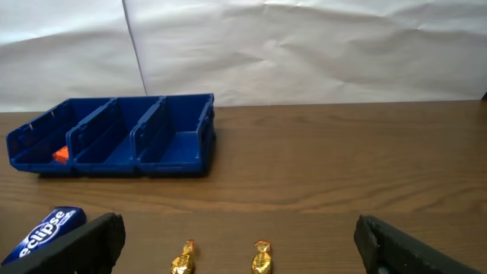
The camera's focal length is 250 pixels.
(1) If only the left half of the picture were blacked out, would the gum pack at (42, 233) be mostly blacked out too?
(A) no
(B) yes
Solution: (B) yes
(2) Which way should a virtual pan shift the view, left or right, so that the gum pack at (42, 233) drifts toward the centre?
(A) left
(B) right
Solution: (A) left
